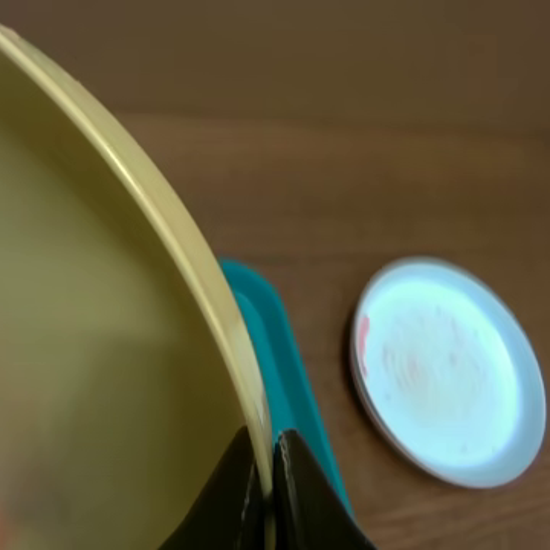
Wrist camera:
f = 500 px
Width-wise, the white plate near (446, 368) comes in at 18.4 cm.
